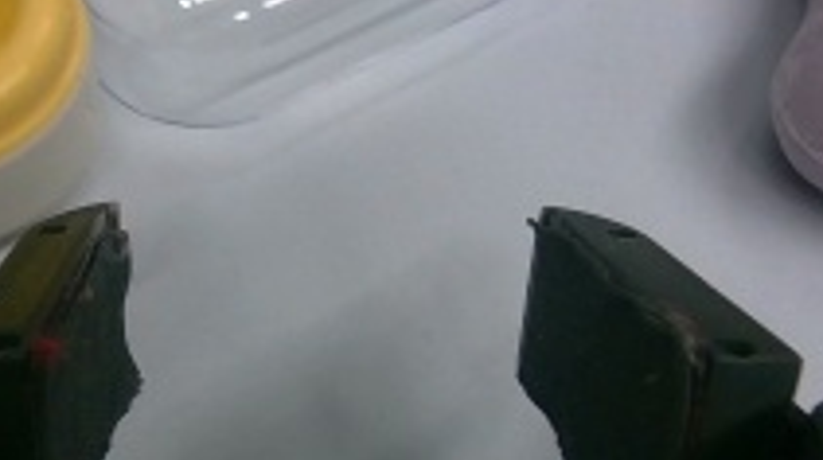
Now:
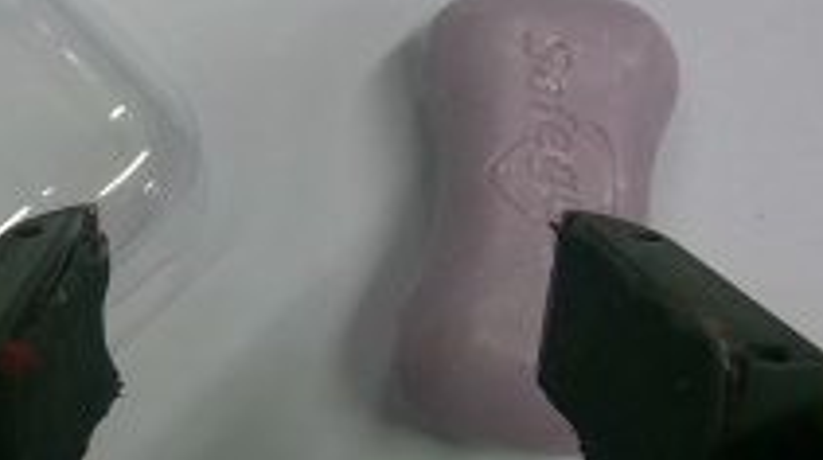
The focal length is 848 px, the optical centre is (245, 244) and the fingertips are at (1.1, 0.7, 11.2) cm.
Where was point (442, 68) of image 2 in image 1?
out of view
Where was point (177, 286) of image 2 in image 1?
[495, 32]
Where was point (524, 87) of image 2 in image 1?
out of view
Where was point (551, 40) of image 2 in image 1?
out of view
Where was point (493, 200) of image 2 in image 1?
out of view
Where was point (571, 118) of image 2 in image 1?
out of view
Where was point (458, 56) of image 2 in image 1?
out of view
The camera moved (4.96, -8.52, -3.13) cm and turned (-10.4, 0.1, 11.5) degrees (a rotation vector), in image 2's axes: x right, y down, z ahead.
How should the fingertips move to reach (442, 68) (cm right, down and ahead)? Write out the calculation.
Match in image 1: out of view, so can't triangulate
Depth by eye ≈ 16.6 cm
Right of the camera = (x - centre x) · depth / focal length = (442 - 245) · 16.6 / 848 = 3.9 cm
Down from the camera = (y - centre y) · depth / focal length = (68 - 244) · 16.6 / 848 = -3.4 cm
From the fingertips = (right, down, depth) - fingertips = (3.9, -3.4, 16.6) - (1.1, 0.7, 11.2) = (2.8, -4.1, 5.4) cm
Between the fingers? no
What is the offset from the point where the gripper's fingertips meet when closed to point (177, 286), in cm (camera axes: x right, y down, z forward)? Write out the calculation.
Match in image 1: (495, 32)
Lens distortion: small
Without the rotation = (495, 32) rotated by (10.4, -0.1, -11.5) degrees = (444, -191)
Parallax in y = -191 - 286 = -477 px
Pixels from centre = -191 - 244 = -435 px
Depth = (focal length · move down - pixels from centre · move ahead) / parallax = (848 · (-8.52) - (-435) · (-3.13)) / (-477) = (-7224.96 - 1361.55) / (-477) = -8586.51 / (-477) = 18.0 cm
Right of the camera = (x - centre x) · depth / focal length = (177 - 245) · 18.0 / 848 = -1.4 cm
Down from the camera = (y - centre y) · depth / focal length = (286 - 244) · 18.0 / 848 = 0.9 cm
From the fingertips = (right, down, depth) - fingertips = (-1.4, 0.9, 18.0) - (1.1, 0.7, 11.2) = (-2.5, 0.2, 6.8) cm
Between the fingers? no
